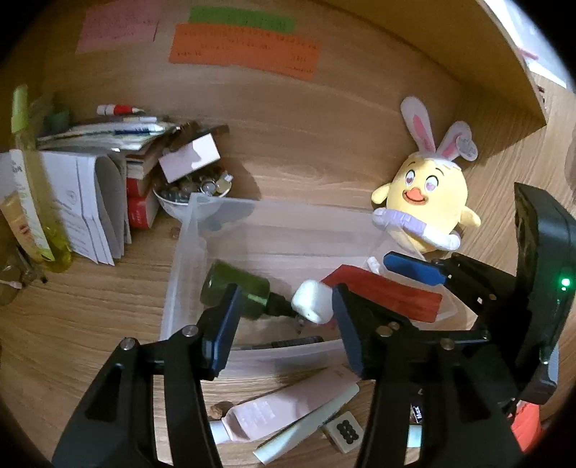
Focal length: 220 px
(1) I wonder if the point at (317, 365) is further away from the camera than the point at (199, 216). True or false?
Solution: false
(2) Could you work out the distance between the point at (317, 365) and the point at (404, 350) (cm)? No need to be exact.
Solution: 13 cm
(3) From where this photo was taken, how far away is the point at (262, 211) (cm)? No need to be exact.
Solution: 23 cm
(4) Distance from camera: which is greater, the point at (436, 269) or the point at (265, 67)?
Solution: the point at (265, 67)
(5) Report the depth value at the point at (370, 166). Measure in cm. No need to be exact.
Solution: 38 cm
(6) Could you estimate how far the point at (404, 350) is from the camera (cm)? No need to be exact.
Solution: 6 cm
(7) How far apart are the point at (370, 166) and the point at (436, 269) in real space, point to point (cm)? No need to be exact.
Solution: 28 cm
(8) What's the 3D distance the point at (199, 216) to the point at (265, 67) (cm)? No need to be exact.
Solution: 22 cm
